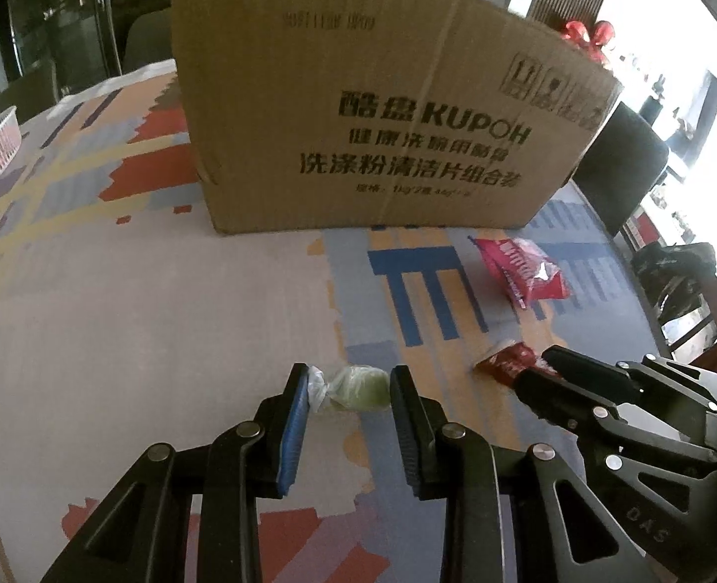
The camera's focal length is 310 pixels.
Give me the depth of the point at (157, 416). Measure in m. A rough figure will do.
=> Roughly 0.12 meters from the viewpoint.
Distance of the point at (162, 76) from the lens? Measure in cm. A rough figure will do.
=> 31 centimeters.
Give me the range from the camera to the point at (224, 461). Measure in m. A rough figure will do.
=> Its depth is about 0.06 meters.
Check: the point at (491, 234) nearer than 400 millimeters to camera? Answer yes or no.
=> Yes.
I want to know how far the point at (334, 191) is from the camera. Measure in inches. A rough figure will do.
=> The camera is 6 inches from the point at (334, 191).
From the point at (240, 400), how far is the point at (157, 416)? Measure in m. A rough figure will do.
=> Estimated: 0.05 meters.
